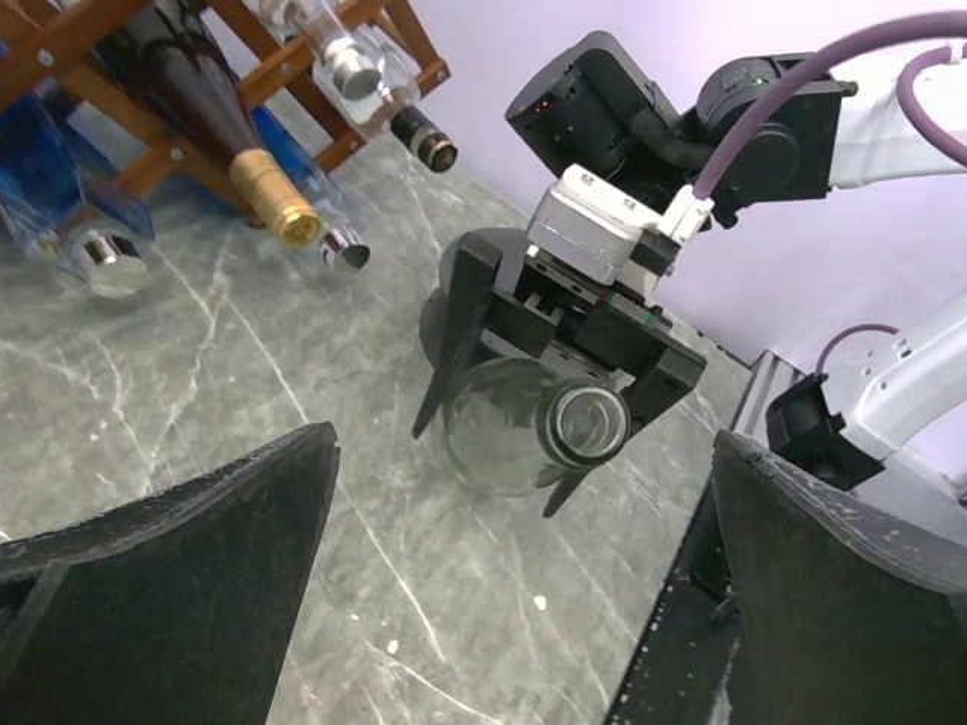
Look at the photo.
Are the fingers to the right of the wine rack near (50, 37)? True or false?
true
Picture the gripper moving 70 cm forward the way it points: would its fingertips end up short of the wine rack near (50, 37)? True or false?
false
